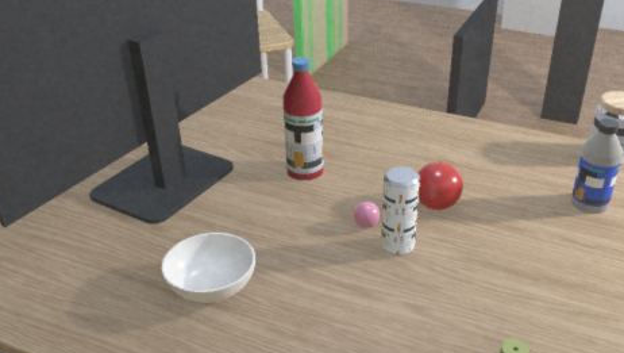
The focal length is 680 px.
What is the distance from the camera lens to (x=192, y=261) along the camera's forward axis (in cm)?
102.7

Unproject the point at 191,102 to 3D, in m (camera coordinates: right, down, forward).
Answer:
(-0.217, -0.133, 1.243)

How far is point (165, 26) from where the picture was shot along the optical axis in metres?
1.14

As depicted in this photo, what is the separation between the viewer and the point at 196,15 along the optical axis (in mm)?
1194

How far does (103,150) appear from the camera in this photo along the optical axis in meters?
1.09

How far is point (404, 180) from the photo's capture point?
98.3 cm

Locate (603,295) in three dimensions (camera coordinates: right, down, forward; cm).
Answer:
(42.0, 17.2, 95.8)

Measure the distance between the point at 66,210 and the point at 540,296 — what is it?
0.79 meters

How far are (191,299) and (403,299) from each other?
0.30 metres

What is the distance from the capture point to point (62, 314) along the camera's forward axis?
964mm

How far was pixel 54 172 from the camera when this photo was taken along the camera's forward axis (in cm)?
102.4

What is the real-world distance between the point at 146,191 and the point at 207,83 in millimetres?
229

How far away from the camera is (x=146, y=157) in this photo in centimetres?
130.3

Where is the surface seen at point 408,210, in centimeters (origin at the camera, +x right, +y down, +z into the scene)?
(14.3, 5.0, 100.1)

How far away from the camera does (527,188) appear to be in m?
1.20

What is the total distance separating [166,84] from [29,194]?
281mm
